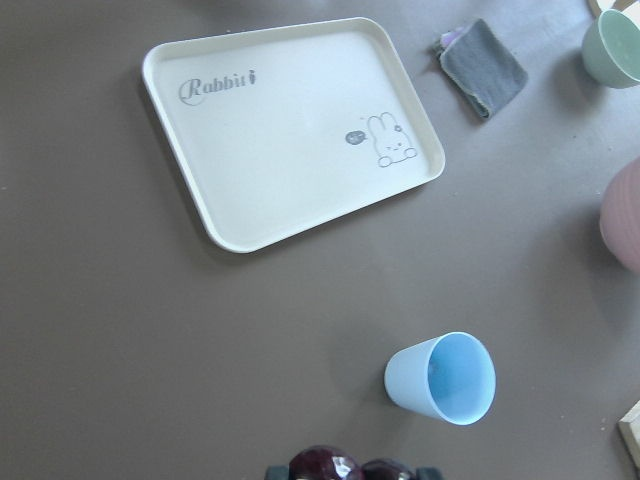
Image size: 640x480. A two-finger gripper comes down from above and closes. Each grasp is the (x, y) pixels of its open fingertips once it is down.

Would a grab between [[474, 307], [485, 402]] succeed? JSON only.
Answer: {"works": false, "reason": "slips"}

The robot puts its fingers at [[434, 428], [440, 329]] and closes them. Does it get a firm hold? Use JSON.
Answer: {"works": true}

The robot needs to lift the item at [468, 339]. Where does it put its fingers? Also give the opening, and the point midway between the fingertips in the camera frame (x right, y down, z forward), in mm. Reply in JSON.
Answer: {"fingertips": [[437, 328], [446, 430]], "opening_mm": 90, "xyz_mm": [111, 124, 426]}

